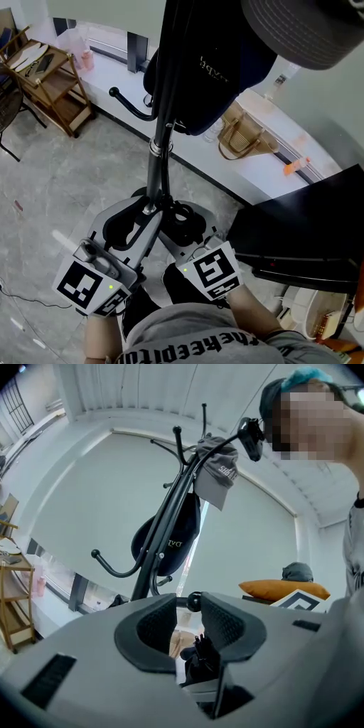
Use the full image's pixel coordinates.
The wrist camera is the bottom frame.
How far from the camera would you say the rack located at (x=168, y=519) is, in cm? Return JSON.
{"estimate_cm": 23.8}

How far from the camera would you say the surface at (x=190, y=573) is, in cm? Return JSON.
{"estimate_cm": 86.0}

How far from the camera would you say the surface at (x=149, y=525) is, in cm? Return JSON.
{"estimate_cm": 25.9}

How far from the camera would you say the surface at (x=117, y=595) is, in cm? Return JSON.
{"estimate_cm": 72.8}

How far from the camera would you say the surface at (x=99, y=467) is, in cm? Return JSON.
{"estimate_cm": 89.4}

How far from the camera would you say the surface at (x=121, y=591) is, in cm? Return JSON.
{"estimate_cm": 74.2}

